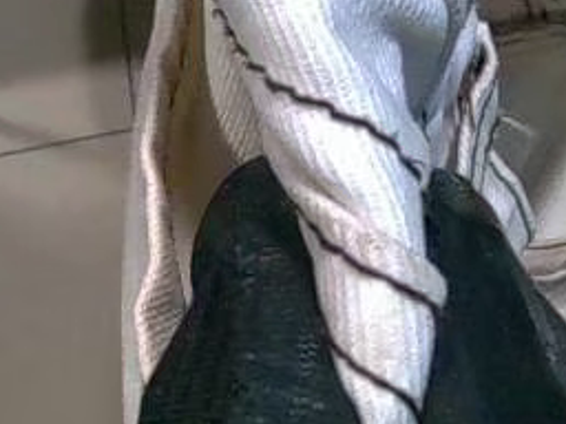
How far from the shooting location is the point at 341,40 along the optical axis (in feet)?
0.20

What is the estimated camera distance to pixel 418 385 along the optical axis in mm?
62

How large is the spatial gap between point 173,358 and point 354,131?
2.1 cm

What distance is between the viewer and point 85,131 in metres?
1.00

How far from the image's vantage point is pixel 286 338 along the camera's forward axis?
2.46 inches

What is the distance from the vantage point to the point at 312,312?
0.212ft

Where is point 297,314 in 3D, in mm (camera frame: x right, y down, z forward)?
(1, 7, 64)

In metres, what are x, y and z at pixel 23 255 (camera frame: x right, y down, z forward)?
(-0.277, 0.047, 0.947)

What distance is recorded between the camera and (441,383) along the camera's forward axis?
6.2 cm

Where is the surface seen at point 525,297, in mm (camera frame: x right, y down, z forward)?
(18, 6, 68)

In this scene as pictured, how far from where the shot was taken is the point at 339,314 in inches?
2.48

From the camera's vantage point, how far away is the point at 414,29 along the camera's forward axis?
69 mm

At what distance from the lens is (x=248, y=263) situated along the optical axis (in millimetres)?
67
